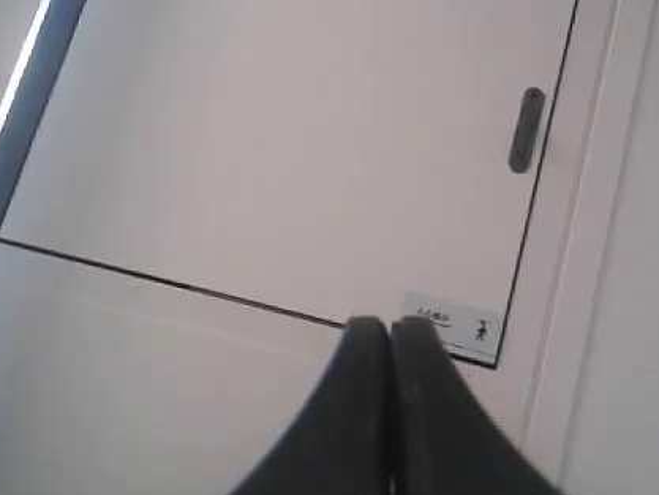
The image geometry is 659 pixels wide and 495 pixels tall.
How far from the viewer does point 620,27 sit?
14.07 inches

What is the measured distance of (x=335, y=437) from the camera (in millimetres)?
85

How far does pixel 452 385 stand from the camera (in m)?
0.095

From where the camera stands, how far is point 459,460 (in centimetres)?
8.0

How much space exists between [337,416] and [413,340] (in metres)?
0.022

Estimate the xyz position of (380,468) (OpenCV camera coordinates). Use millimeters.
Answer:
(5, 22, 82)

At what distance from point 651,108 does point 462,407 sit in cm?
30.7

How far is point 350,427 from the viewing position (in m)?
0.086

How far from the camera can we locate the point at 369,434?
0.280 feet

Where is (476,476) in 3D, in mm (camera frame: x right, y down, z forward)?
(14, 22, 77)

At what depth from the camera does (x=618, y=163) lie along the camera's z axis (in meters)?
0.349

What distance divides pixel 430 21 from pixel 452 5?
1.4 cm

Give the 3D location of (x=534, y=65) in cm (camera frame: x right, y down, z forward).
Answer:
(9.8, -8.6, 35.9)

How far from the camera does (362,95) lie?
36.7cm

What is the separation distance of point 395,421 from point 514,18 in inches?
12.30

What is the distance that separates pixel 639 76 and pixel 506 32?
0.066 meters

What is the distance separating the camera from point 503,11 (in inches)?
14.34
